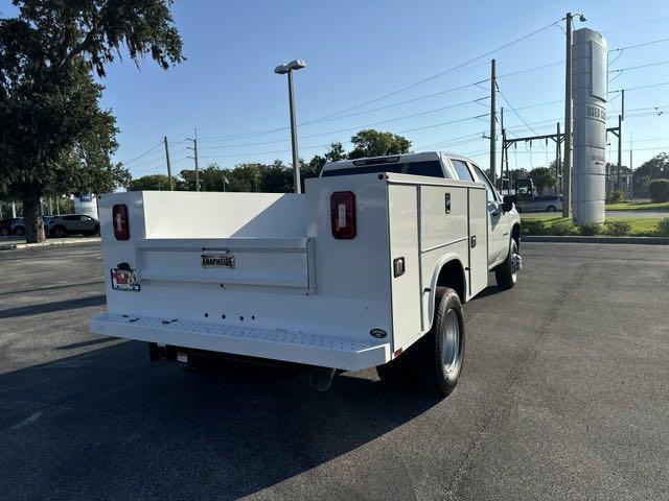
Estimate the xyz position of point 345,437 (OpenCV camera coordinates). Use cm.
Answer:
(8, 135, 366)

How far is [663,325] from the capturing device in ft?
21.0

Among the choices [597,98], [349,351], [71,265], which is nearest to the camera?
[349,351]

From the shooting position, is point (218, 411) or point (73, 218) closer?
point (218, 411)

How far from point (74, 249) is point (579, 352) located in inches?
908

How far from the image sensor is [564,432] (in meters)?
3.60

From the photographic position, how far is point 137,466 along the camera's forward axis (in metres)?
3.36

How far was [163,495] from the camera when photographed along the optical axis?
9.86 ft

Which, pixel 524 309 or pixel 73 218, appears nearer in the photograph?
pixel 524 309

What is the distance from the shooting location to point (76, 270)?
14.6m

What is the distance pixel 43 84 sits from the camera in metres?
25.0

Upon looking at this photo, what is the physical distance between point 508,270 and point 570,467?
582cm

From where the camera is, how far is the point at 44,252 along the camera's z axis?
22.9m

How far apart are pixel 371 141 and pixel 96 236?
29486 mm

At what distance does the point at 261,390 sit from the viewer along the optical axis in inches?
183

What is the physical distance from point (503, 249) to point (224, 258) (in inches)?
212

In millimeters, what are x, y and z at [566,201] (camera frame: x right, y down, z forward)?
(10765, -2260, 23594)

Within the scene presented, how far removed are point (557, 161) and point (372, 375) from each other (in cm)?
5638

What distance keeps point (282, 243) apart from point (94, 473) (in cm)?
192

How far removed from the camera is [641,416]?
3.82 metres

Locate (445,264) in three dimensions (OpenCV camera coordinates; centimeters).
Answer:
(99, 12, 449)

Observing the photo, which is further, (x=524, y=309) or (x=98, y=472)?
(x=524, y=309)

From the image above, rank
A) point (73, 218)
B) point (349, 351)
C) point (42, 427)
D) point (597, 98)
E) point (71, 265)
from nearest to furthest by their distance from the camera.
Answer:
point (349, 351), point (42, 427), point (71, 265), point (597, 98), point (73, 218)
